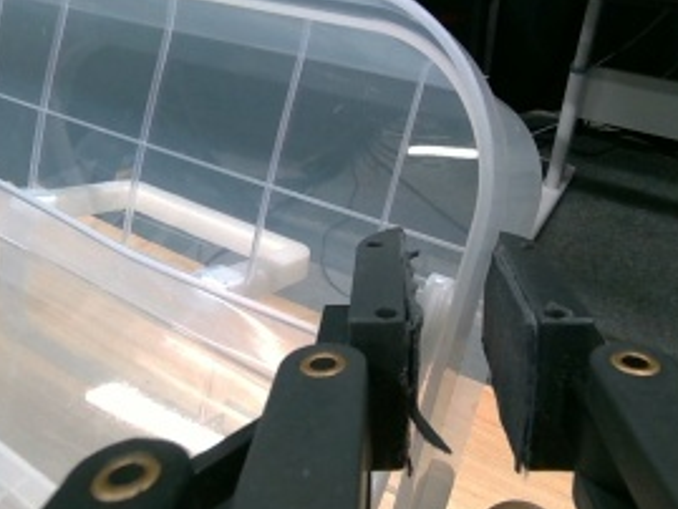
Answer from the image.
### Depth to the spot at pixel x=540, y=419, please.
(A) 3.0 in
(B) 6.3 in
A

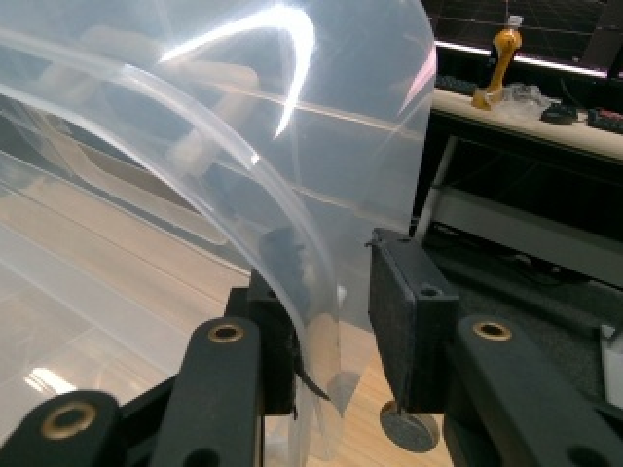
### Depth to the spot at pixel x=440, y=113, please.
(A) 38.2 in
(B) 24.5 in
A

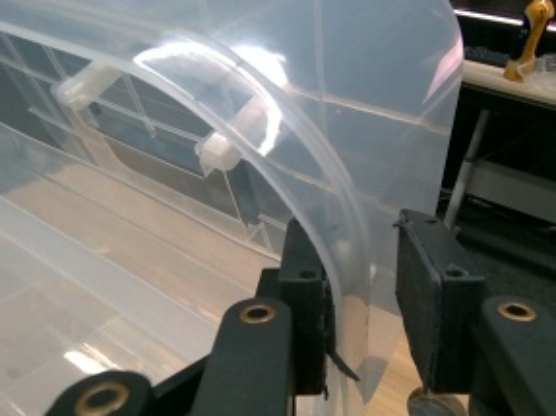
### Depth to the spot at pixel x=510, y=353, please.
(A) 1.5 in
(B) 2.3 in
B

